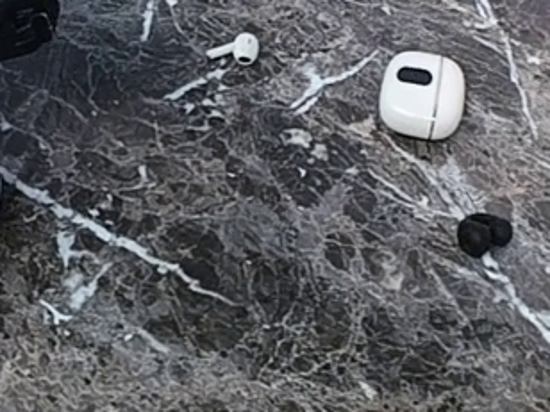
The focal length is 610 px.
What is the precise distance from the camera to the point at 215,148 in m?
0.318

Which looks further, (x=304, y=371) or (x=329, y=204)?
(x=329, y=204)

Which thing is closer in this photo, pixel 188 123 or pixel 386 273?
pixel 386 273

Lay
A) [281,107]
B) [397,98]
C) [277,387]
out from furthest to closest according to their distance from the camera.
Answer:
1. [281,107]
2. [397,98]
3. [277,387]

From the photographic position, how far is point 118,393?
24.5 cm

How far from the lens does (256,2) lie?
1.262ft

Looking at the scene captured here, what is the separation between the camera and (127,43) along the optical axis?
0.365 metres

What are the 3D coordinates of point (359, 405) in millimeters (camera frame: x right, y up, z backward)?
(36, -82, -243)

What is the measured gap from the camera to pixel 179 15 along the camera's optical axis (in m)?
0.380

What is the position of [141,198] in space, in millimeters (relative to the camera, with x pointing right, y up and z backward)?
(-66, 3, -300)

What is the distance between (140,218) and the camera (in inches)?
11.58

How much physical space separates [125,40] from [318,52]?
12.2 cm

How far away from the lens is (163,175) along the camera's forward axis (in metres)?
0.308

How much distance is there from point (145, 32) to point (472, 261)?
0.239m

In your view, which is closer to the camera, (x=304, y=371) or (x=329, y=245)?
(x=304, y=371)

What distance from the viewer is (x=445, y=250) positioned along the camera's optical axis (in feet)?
0.926

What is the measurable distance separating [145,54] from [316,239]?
0.163 meters

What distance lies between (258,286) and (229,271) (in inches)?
0.59

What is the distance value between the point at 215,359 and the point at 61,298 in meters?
0.077

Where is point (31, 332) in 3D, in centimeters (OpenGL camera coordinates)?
(-10.8, -6.0, -25.9)

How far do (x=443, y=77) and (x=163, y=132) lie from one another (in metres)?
0.153

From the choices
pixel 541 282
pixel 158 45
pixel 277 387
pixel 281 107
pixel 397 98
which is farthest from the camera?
pixel 158 45

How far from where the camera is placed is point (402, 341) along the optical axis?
25.8cm
